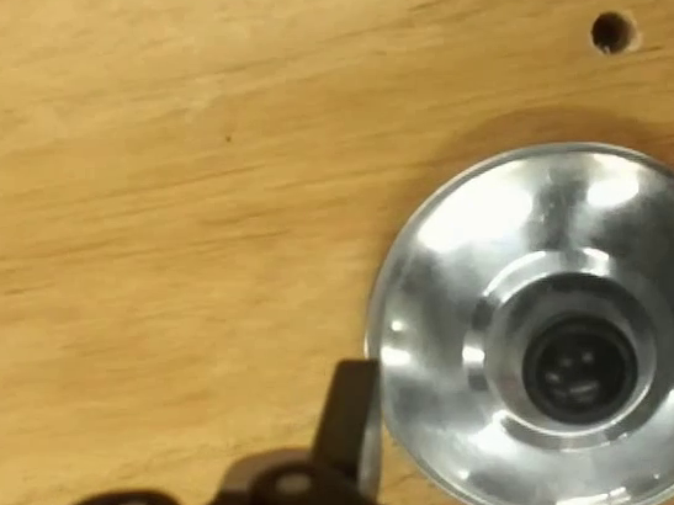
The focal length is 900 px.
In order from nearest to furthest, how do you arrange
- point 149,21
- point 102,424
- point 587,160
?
1. point 587,160
2. point 149,21
3. point 102,424

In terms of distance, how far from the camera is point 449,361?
206mm

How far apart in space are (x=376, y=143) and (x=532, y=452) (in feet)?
0.266

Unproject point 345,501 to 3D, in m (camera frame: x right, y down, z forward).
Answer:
(0.001, 0.030, 0.110)

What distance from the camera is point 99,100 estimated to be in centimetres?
22.1

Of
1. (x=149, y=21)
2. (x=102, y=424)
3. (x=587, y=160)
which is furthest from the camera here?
(x=102, y=424)

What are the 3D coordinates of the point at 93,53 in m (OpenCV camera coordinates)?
(-0.055, -0.045, 0.219)

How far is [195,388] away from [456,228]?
8.0cm

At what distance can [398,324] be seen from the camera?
209 mm

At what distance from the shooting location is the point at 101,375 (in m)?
0.237

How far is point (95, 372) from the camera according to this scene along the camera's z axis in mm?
237

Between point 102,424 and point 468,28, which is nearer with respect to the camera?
point 468,28

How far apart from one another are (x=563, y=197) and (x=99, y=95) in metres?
0.110

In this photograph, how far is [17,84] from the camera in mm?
224

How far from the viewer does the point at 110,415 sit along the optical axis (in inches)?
9.43

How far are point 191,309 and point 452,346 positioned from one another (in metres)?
0.067

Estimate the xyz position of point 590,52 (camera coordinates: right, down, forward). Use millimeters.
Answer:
(57, -45, 200)

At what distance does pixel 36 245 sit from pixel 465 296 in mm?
105

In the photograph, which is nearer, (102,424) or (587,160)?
(587,160)

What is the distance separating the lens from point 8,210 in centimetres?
23.1

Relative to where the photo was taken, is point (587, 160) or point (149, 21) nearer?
point (587, 160)

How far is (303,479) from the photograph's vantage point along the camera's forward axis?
0.114 meters

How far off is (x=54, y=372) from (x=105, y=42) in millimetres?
83
